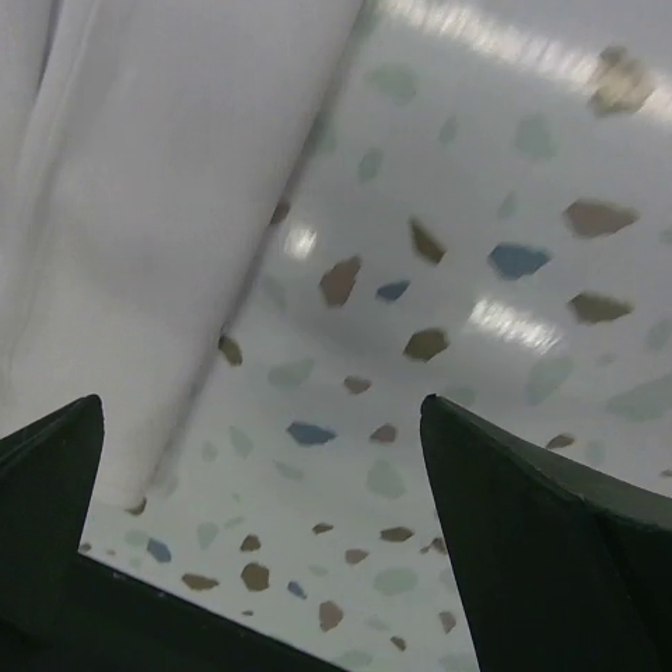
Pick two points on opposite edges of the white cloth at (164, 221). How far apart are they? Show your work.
Physical size ≈ 9.5 cm
Endpoints: (20, 161), (251, 258)
Size in the image = √((251 - 20)² + (258 - 161)²) = 251 px
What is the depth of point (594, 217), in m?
0.173
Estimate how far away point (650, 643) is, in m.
0.064
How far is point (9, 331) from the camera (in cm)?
23.8
